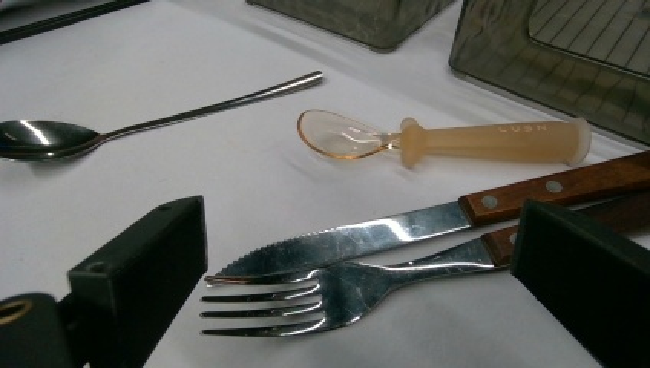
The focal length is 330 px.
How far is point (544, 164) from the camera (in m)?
0.15
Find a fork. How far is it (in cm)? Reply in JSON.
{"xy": [348, 287], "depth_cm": 12.4}
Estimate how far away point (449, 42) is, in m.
0.22
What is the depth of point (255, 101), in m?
0.20
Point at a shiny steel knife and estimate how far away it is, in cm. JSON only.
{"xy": [612, 178], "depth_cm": 13.3}
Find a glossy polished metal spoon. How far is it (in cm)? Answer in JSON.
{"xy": [34, 140], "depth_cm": 17.5}
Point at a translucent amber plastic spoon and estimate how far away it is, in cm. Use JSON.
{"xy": [535, 141], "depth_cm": 14.6}
